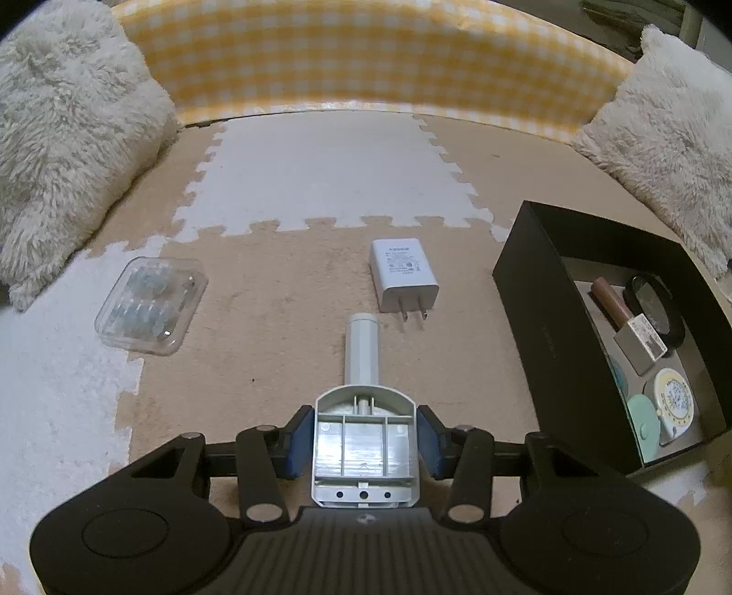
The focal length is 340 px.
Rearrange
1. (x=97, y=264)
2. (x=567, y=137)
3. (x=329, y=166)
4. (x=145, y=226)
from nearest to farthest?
(x=97, y=264) < (x=145, y=226) < (x=329, y=166) < (x=567, y=137)

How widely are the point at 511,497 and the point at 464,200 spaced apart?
0.267 metres

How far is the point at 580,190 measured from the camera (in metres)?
0.371

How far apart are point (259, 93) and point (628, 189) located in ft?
2.005

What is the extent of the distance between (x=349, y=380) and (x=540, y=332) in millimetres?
114

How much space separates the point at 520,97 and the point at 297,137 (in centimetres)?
37.5

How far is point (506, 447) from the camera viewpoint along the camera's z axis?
0.312 ft

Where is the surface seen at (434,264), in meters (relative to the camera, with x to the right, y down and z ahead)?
(0.052, -0.052, 0.251)

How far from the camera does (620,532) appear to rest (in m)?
0.044

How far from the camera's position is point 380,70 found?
382mm

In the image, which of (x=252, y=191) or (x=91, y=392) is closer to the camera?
(x=91, y=392)

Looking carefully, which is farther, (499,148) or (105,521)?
(499,148)

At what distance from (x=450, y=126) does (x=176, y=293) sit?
0.447 m

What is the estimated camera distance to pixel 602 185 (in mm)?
401

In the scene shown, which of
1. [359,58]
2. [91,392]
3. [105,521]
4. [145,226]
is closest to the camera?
[105,521]

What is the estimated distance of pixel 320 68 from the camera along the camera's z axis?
37.1 centimetres

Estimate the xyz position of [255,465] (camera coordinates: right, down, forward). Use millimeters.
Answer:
(-28, 33, 80)

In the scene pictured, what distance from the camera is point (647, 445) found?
15.3 centimetres

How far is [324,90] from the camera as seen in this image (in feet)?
1.343

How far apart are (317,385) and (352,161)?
0.262 m

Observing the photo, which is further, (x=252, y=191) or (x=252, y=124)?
(x=252, y=124)

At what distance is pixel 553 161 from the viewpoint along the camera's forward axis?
0.417 metres

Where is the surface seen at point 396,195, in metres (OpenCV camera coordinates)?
(0.030, -0.131, 0.302)
